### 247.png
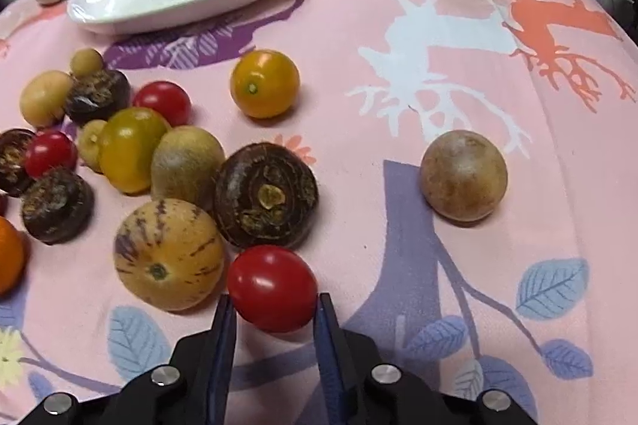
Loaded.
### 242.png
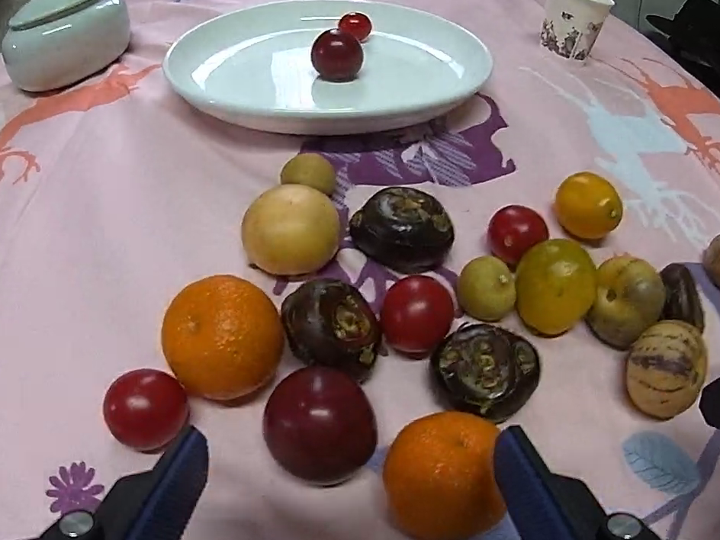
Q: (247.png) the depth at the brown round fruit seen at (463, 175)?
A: 13.4 cm
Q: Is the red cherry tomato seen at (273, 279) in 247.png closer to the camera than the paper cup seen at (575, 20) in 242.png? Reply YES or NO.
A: YES
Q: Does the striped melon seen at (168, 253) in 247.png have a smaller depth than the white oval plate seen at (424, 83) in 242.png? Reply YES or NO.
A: YES
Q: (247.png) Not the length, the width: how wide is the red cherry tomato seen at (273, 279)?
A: 2.7 cm
